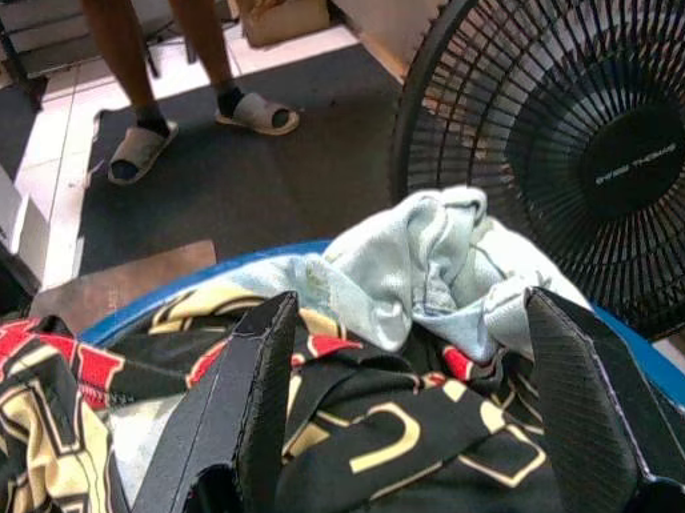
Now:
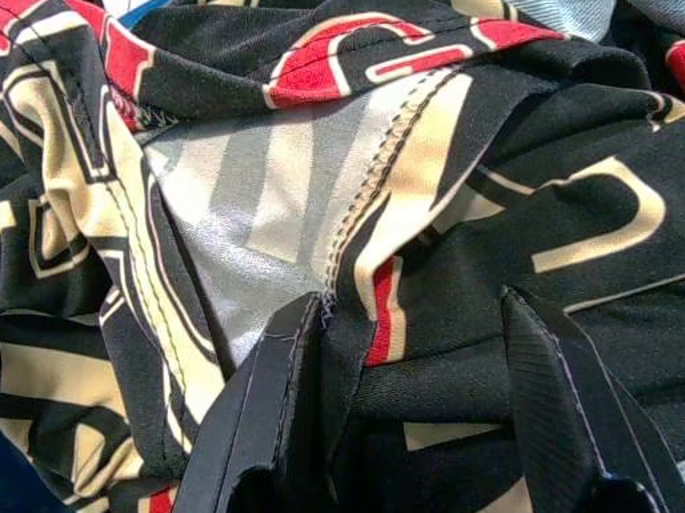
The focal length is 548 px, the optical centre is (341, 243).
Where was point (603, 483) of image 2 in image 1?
on the gripper
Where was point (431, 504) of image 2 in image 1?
out of view
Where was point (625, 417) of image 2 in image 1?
on the gripper
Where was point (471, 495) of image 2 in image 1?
out of view
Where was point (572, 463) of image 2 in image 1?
on the gripper
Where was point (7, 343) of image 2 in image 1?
out of view
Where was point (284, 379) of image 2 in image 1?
on the gripper
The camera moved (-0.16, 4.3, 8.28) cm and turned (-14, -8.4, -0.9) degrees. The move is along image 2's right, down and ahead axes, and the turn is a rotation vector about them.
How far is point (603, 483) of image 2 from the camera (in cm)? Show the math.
Same point in image 1: it moves with the camera, so can't triangulate
Depth ≈ 6.5 cm
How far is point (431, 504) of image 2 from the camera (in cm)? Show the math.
Same point in image 1: out of view, so can't triangulate
Depth ≈ 10.5 cm
